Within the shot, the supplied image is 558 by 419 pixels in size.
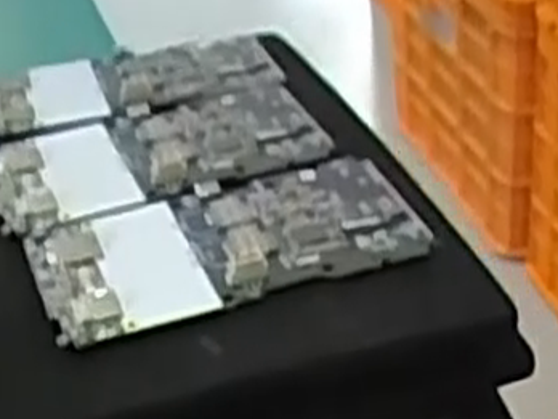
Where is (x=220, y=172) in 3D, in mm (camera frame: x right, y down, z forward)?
(-22, -14, 456)

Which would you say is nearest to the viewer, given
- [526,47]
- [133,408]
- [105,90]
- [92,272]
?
[133,408]

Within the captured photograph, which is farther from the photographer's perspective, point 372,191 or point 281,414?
point 372,191

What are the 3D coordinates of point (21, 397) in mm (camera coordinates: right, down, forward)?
(-78, 57, 363)

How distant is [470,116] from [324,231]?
1.323 metres

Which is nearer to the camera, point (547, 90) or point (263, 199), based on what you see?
point (263, 199)

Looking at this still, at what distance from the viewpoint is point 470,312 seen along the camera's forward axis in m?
0.388

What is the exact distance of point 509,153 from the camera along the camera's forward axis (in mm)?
1743

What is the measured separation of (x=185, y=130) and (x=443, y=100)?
143.6cm

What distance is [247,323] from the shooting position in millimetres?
389

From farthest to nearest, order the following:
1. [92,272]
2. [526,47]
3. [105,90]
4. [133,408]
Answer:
[526,47], [105,90], [92,272], [133,408]

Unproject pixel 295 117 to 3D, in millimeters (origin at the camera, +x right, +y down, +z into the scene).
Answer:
(6, -36, 483)

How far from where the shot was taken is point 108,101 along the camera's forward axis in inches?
19.34

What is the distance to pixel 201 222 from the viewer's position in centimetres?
42.8

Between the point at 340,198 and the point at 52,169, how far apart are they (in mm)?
109

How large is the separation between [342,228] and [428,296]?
0.044 metres

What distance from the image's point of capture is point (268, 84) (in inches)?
20.14

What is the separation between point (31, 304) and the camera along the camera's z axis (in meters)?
0.398

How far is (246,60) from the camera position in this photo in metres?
0.540

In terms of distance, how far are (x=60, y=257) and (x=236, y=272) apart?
6.2 cm

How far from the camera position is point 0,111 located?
1.617 feet

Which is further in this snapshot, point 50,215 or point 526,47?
point 526,47

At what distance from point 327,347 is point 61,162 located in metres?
0.142
